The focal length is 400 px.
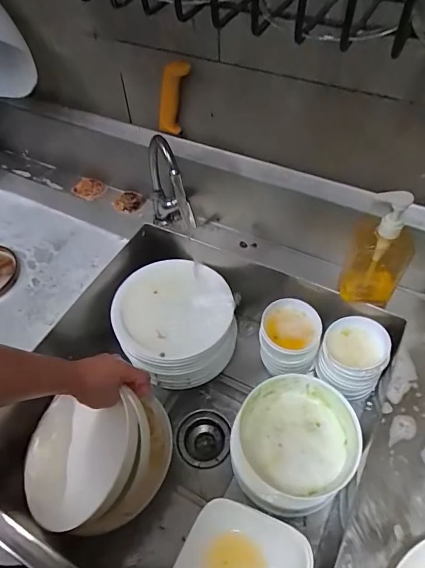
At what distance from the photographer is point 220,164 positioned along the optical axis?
74.6 cm

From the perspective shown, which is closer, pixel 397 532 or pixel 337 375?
pixel 397 532

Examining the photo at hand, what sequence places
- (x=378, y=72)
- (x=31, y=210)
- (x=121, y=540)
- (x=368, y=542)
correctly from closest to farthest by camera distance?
(x=368, y=542) < (x=378, y=72) < (x=121, y=540) < (x=31, y=210)

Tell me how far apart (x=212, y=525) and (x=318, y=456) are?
0.674 ft

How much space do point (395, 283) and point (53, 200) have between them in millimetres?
815

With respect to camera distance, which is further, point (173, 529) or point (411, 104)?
point (173, 529)

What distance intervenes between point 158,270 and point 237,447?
0.386 metres

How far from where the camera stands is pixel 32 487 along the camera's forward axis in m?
0.683

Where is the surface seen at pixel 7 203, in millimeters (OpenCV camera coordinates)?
(-547, -215, 1077)

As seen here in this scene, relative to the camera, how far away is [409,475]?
1.763 feet

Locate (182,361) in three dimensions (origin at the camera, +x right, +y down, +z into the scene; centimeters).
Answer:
(-5.5, 14.2, 74.2)

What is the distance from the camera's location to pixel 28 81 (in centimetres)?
76.5

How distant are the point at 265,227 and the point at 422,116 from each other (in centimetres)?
35.1

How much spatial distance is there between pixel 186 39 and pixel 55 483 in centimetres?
77.3

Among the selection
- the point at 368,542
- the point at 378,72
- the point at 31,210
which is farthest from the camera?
the point at 31,210

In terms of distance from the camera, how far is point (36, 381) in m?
0.545

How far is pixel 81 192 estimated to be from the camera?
0.941 meters

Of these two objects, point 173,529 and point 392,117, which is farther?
point 173,529

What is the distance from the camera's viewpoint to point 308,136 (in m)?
0.653

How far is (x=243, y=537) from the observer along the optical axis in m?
0.515

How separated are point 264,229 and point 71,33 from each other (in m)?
0.517

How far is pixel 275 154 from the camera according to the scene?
714 mm

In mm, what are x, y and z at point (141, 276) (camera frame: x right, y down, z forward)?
(-149, -17, 852)
